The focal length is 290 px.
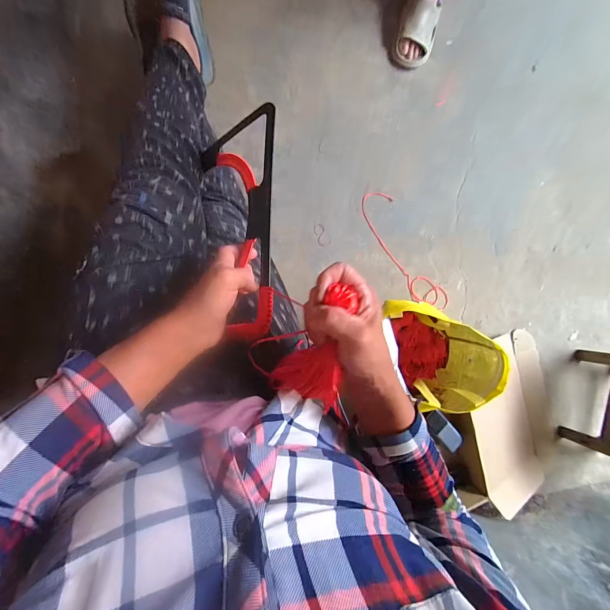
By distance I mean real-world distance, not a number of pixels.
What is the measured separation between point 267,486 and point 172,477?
7.5cm

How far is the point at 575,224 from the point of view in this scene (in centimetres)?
88.6

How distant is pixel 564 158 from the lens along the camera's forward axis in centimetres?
88.3

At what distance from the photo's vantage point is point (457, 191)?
32.63 inches

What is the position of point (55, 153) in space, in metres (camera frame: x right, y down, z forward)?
(-0.590, -0.357, 0.693)

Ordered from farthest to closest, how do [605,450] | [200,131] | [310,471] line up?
1. [605,450]
2. [200,131]
3. [310,471]

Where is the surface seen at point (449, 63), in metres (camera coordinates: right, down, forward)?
(0.413, -0.692, 0.840)

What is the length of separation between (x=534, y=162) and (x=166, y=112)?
107.9 centimetres

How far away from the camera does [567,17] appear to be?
39.39 inches

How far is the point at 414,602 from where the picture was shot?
7.86 inches

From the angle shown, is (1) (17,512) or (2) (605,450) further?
(2) (605,450)

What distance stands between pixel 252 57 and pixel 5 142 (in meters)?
0.59

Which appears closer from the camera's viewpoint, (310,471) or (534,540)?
(310,471)

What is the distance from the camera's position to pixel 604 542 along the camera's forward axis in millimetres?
698

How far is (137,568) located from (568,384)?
120.6 centimetres

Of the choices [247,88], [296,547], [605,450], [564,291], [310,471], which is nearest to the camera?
[296,547]

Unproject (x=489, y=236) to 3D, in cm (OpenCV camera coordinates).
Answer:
(57.3, -21.2, 91.1)

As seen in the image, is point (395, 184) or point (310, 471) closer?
point (310, 471)

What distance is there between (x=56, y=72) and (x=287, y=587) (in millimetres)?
1037

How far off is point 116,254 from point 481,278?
34.74 inches

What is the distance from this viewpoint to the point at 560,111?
958 mm

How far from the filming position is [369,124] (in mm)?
774

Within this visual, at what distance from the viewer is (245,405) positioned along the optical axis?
0.32 meters
